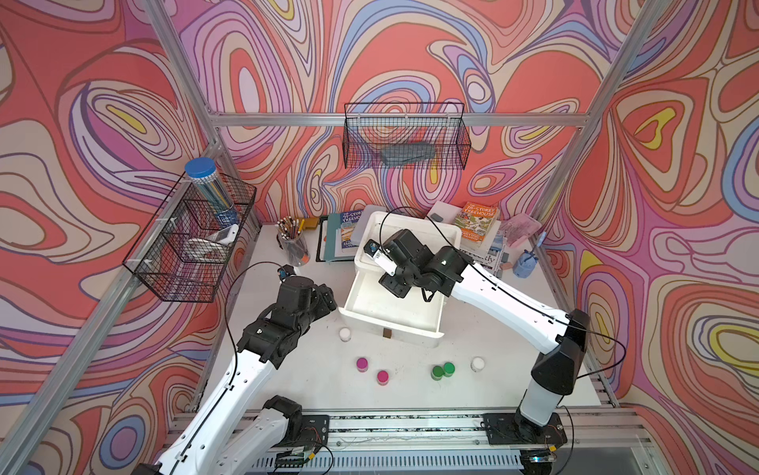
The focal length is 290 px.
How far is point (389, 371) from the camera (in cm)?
84.7
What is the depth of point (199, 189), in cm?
73.9
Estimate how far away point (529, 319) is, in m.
0.462
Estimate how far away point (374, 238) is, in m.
0.858
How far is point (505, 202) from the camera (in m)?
1.199
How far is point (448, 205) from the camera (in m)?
1.162
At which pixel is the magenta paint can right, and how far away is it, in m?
(382, 377), 0.809 m
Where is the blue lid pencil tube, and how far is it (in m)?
(202, 170), 0.702 m
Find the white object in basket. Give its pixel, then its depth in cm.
(223, 236), 73.8 cm
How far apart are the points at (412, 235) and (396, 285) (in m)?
0.155
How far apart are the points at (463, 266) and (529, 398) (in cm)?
32.7
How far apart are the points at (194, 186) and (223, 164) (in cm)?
32.0
